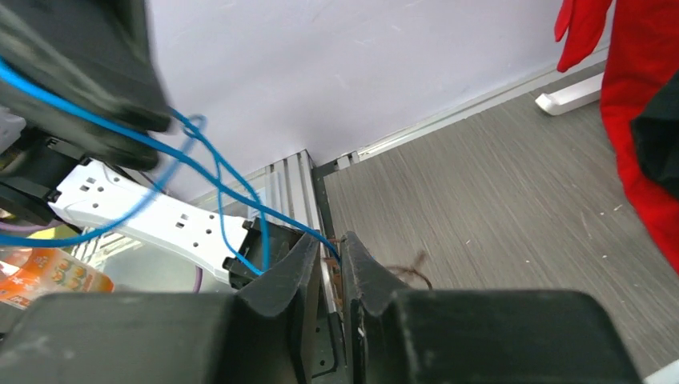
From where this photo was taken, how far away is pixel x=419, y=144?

Roughly 22.6 inches

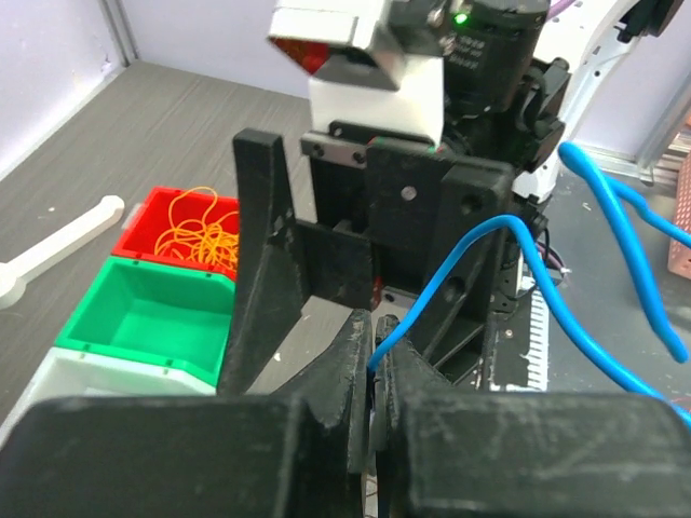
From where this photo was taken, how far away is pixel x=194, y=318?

Roughly 23.9 inches

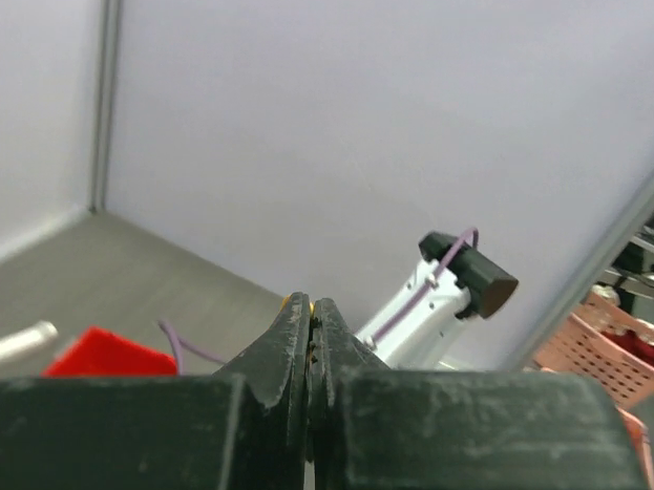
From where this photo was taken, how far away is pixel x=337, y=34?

Roughly 30.8 inches

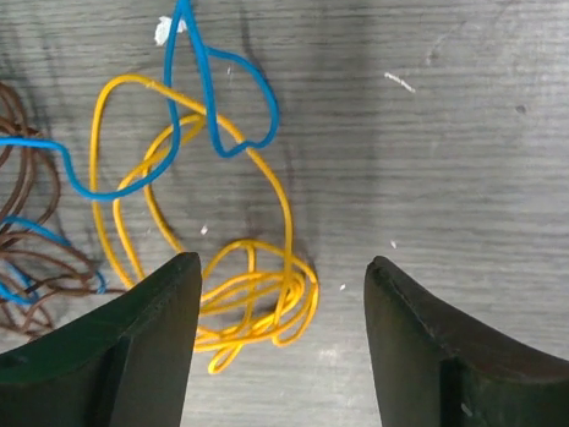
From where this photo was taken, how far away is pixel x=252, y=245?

Roughly 6.8 inches

